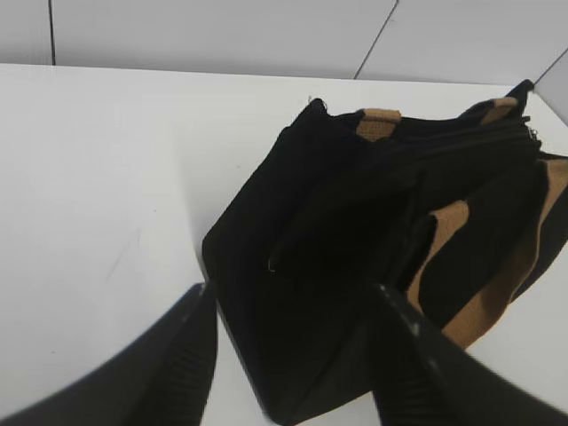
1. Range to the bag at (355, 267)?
22.6 centimeters.
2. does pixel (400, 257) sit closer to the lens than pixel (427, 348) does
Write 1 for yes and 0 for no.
0
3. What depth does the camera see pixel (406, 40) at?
61.7 centimeters.
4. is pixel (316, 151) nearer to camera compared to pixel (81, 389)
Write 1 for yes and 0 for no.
0
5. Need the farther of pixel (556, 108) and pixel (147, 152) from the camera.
Pixel (556, 108).
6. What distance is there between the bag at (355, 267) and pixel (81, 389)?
17.1 centimeters.
